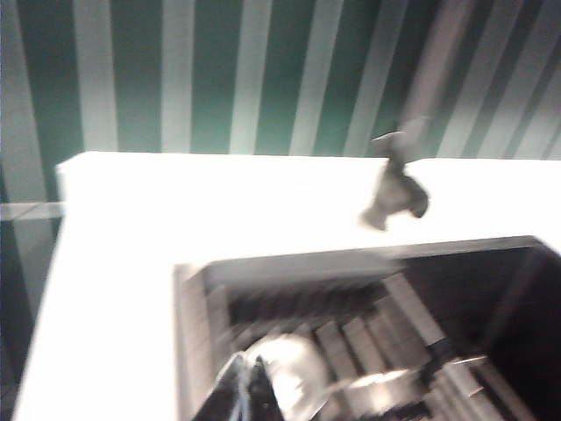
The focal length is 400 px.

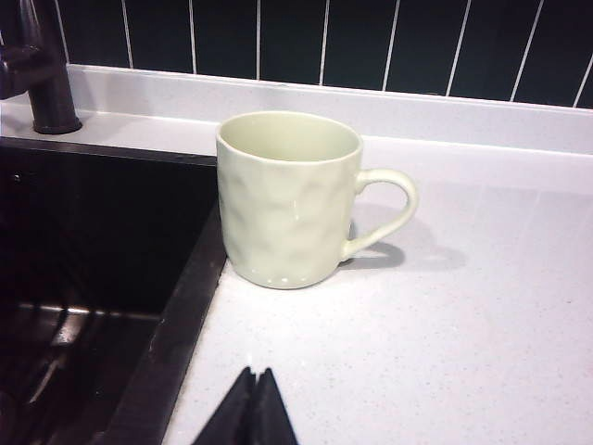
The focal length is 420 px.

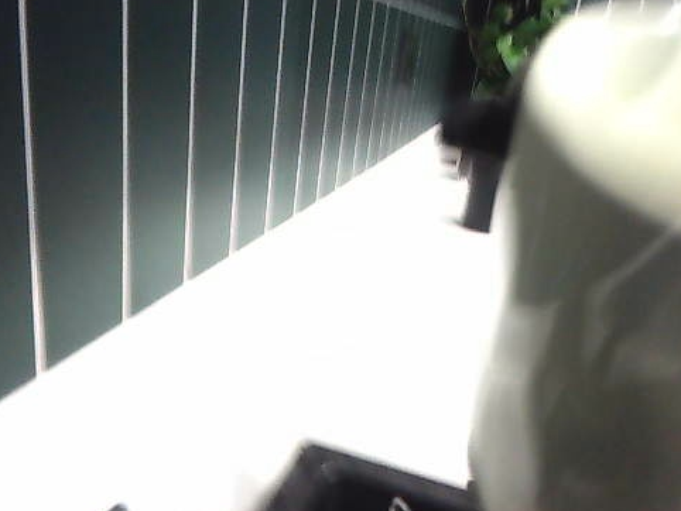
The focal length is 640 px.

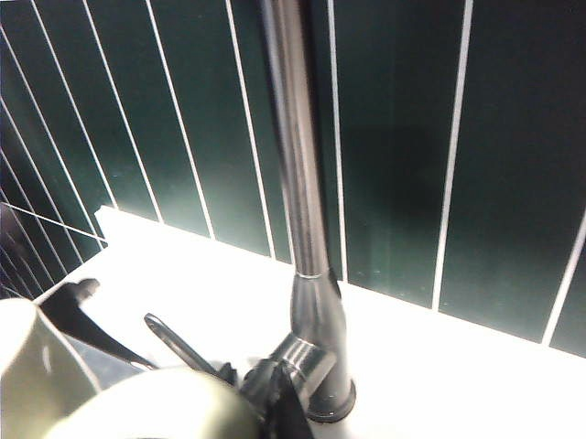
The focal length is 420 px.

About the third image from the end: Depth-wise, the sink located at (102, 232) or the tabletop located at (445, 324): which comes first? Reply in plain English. The closer one is the tabletop.
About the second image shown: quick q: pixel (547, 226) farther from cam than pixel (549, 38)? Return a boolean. False
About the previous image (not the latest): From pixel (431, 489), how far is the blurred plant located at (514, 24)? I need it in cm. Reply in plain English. Roughly 148.5 cm.
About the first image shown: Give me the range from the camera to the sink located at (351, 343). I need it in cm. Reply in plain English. About 43.3 cm.
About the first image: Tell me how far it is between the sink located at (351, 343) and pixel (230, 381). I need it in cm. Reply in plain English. roughly 37.4 cm
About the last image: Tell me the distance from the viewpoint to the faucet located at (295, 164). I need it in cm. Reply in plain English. Approximately 21.2 cm.
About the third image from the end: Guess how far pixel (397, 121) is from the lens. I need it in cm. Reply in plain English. About 52.4 cm from the camera.
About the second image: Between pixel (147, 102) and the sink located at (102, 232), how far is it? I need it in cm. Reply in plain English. Just about 17.8 cm.
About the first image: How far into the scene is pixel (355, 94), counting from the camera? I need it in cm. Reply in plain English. Maybe 49.5 cm.
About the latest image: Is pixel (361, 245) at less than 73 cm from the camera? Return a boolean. True
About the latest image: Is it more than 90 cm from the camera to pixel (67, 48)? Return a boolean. False
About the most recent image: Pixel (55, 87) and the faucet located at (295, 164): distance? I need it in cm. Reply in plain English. That's roughly 37.6 cm.
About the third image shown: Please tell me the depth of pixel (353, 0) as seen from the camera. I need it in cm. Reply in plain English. The depth is 73.8 cm.
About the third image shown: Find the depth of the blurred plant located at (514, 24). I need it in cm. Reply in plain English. Looks like 162.9 cm.
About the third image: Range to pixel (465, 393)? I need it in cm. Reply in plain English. Maybe 50.2 cm.
